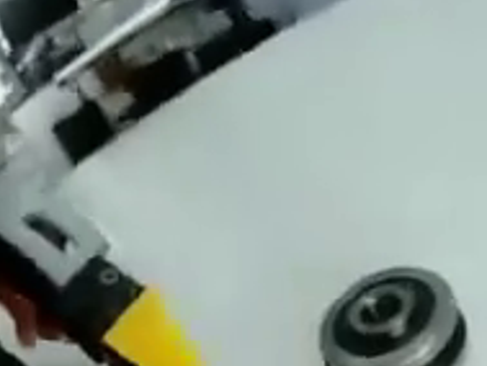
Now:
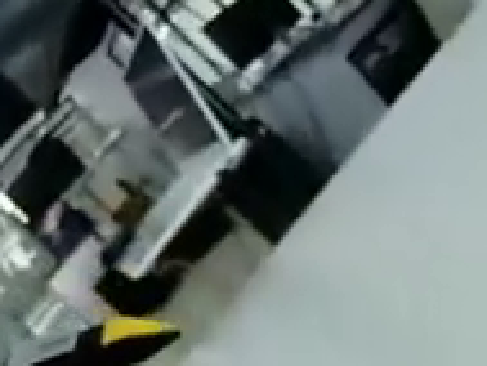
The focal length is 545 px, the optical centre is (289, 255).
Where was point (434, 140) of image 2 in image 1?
[396, 11]
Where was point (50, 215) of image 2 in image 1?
[31, 47]
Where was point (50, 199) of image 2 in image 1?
[35, 32]
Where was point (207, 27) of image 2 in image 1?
out of view
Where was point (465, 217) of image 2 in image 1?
[389, 66]
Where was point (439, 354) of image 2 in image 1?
[298, 172]
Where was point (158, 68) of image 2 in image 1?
out of view
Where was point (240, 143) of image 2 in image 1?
out of view
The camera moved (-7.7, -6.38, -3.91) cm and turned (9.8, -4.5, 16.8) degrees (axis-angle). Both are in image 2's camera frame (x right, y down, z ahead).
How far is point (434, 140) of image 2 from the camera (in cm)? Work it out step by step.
Same point in image 1: (396, 11)
Lens distortion: too large to triangulate
Depth: about 61.1 cm
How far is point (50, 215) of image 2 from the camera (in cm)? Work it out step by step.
Same point in image 1: (31, 47)
Lens distortion: too large to triangulate
Depth: about 360.5 cm
